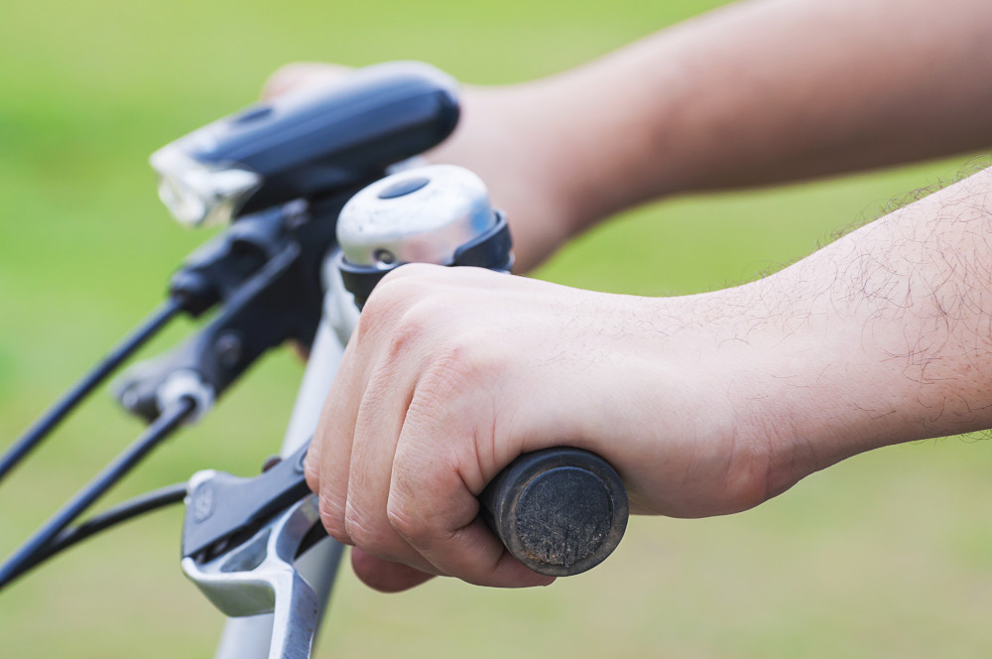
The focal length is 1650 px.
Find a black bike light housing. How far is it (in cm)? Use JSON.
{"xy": [306, 142], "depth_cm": 53.8}
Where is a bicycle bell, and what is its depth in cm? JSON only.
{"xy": [421, 226], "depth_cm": 42.7}
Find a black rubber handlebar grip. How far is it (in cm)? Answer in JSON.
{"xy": [557, 509], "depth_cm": 37.2}
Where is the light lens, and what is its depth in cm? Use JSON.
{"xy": [200, 187], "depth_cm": 53.0}
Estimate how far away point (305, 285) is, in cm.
57.5
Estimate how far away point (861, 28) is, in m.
0.610
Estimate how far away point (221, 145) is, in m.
0.534
